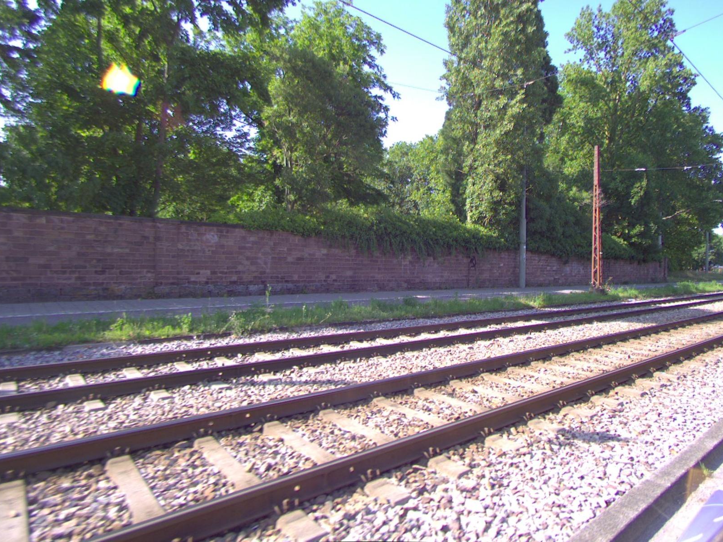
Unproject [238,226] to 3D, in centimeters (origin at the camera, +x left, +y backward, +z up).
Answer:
(412, -1511, 145)

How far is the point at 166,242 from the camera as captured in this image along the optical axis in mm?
13636

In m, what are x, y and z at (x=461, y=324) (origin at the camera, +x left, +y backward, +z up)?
(-2.41, -10.74, -1.24)

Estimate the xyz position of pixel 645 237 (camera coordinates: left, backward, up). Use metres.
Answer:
(-22.24, -34.48, 2.48)

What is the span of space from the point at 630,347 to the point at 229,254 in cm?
1170

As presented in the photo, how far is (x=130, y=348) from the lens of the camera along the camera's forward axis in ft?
24.5

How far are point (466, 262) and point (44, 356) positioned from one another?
62.1 ft

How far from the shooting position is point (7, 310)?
33.3 ft

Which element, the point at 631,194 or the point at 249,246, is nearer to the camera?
the point at 249,246

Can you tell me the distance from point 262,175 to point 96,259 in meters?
19.4

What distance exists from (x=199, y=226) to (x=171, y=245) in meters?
1.06

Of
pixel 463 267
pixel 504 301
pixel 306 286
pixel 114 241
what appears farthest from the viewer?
pixel 463 267

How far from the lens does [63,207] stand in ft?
42.1

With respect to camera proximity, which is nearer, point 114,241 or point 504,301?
point 114,241

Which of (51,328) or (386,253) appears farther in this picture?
(386,253)

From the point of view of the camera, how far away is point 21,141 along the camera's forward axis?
11.3 m

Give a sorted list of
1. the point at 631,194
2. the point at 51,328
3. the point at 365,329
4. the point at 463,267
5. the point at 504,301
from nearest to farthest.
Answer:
1. the point at 51,328
2. the point at 365,329
3. the point at 504,301
4. the point at 463,267
5. the point at 631,194

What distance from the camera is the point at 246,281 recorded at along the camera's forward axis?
15390 mm

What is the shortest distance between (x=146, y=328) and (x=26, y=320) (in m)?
2.67

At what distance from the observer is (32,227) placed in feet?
38.5

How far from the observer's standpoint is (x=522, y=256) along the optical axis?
25.0 metres

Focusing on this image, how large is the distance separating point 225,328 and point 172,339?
1014 mm

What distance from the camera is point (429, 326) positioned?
10091 mm
